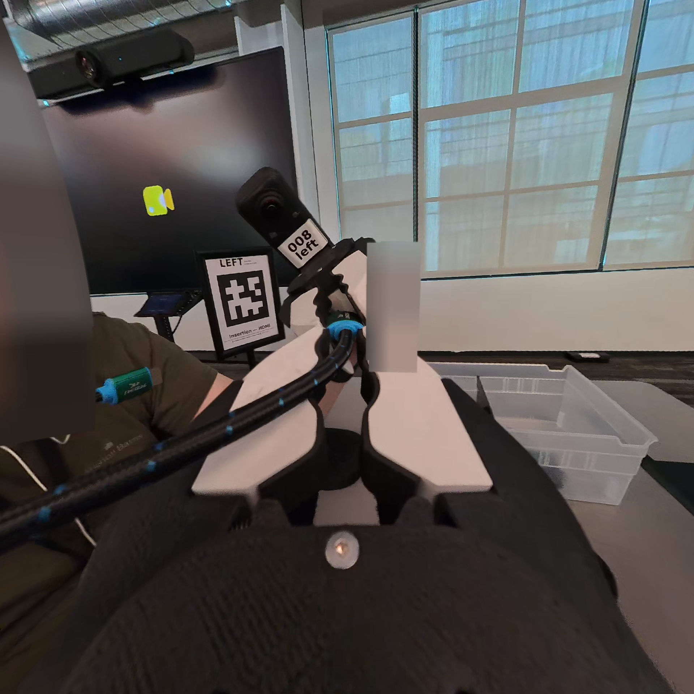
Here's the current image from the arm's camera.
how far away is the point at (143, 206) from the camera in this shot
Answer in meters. approx. 1.535 meters
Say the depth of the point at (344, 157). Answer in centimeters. approx. 264.9 centimeters
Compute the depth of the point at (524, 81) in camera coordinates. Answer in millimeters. approx. 2247 millimeters
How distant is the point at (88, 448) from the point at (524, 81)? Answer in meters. approx. 3.336 meters
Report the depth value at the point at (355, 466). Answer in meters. approx. 0.423 meters
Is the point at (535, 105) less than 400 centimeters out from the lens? yes
